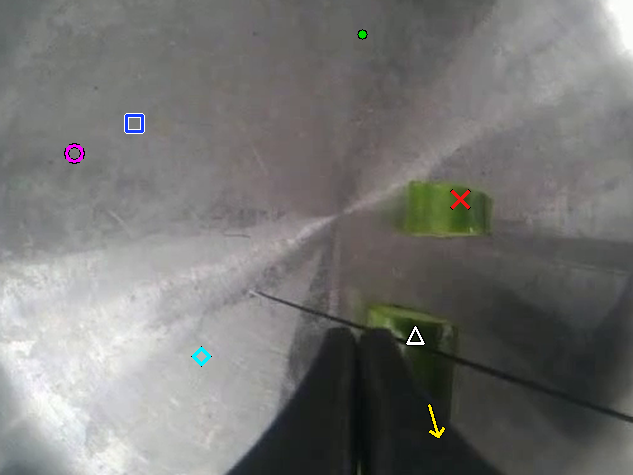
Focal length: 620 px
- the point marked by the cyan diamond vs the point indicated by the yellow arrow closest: point indicated by the yellow arrow
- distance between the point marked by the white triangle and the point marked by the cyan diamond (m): 0.064
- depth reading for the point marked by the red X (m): 0.176
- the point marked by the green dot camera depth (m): 0.197
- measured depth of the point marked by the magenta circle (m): 0.184
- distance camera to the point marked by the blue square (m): 0.188
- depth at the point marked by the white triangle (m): 0.175
